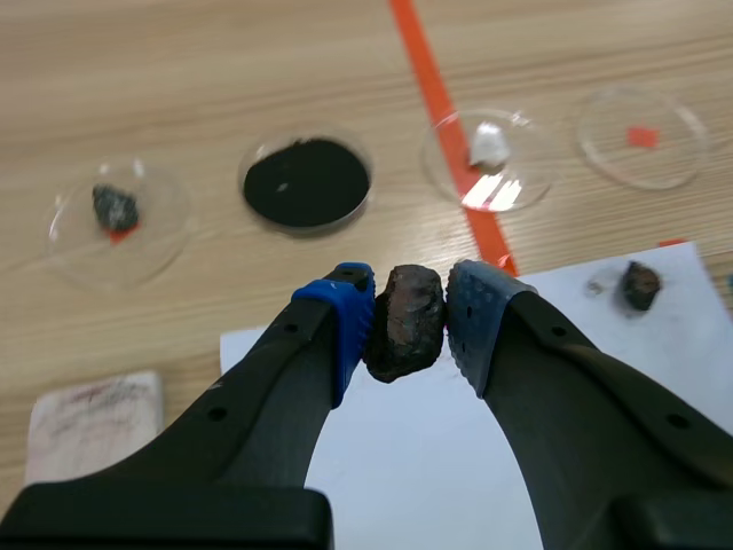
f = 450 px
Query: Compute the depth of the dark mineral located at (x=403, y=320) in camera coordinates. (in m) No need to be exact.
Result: Around 0.13 m
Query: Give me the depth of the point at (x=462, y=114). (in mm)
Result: Around 330 mm
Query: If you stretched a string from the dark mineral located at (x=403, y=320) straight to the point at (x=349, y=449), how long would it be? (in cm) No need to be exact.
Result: Around 12 cm
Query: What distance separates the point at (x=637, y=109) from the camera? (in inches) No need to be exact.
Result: Around 13 in
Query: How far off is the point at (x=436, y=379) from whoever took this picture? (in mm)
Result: Around 246 mm
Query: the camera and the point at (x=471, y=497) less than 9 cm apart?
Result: No
